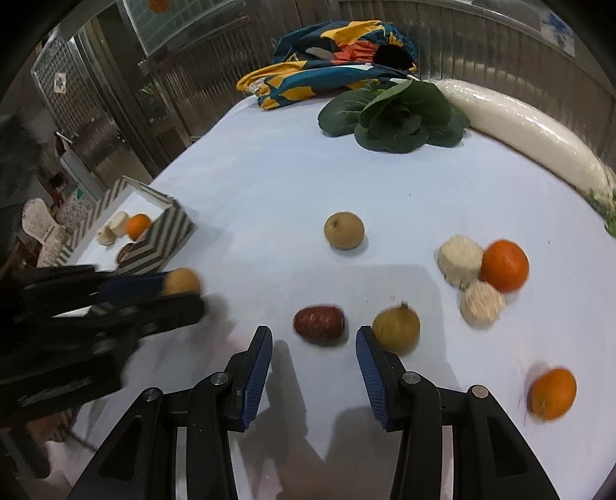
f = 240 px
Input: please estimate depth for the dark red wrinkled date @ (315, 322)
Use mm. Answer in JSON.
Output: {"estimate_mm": 119}
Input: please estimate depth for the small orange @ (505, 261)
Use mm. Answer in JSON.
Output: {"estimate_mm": 99}
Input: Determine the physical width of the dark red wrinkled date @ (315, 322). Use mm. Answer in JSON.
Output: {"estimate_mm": 18}
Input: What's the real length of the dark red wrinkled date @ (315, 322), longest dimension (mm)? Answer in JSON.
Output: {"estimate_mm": 26}
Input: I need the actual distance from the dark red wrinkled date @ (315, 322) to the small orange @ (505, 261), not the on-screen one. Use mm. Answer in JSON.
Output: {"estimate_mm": 113}
